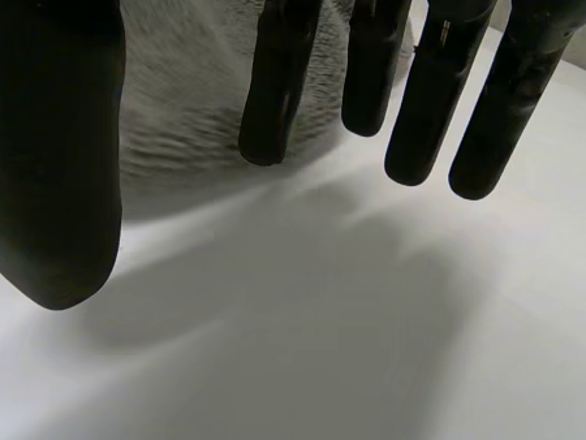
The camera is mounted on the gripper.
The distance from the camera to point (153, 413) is 17.6 cm.
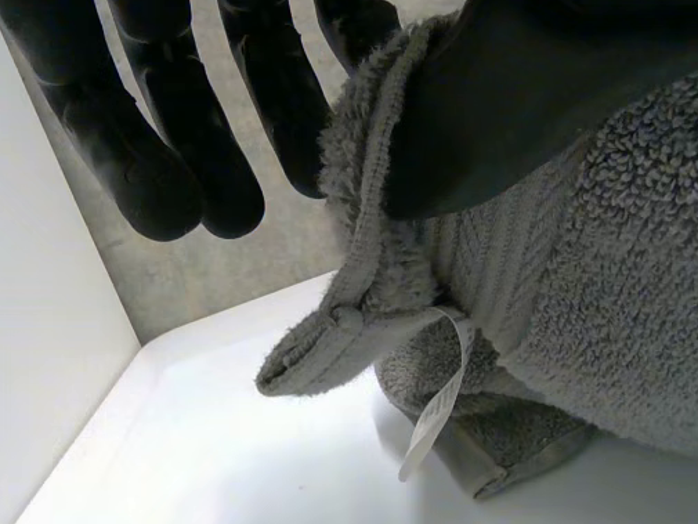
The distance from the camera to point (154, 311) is 72.2 cm.
